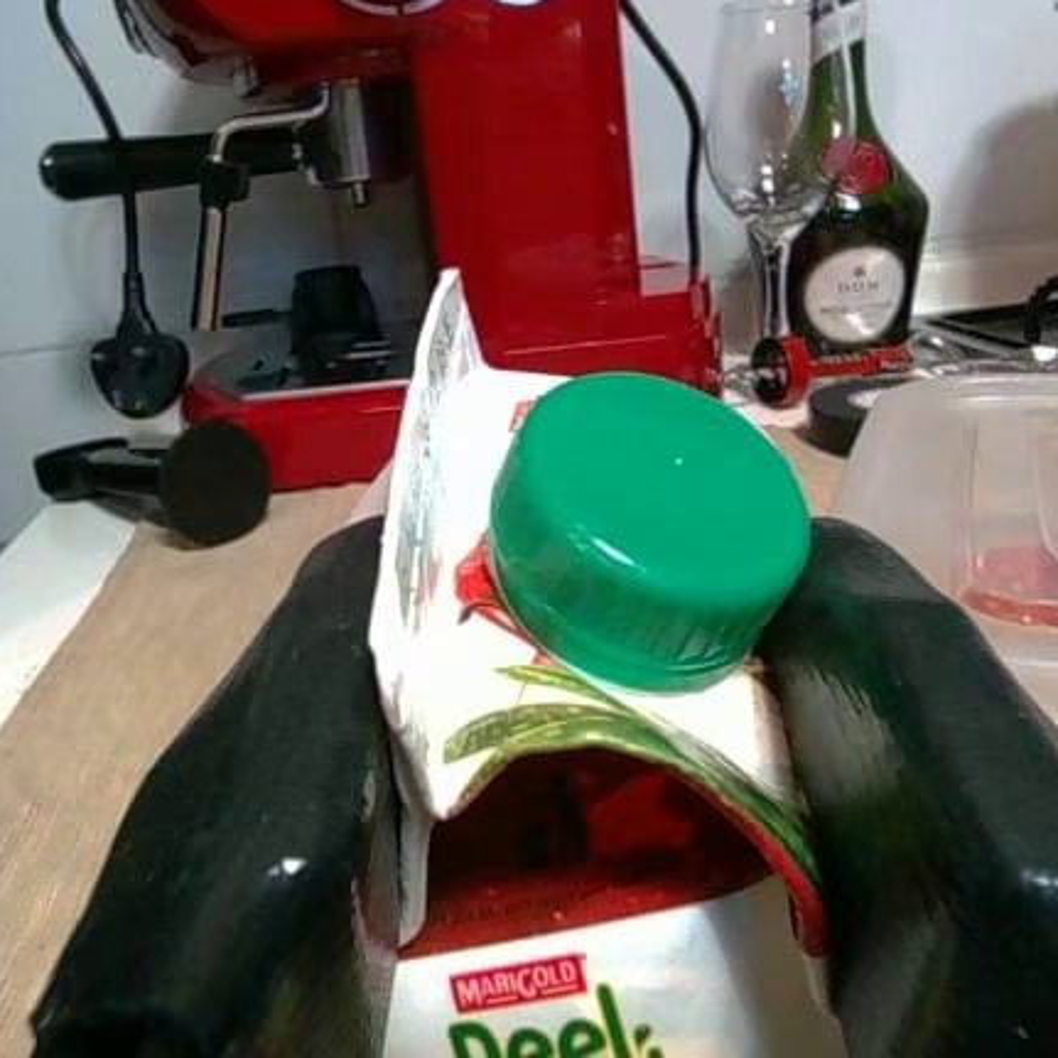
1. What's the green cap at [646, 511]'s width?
Maybe 0.024m.
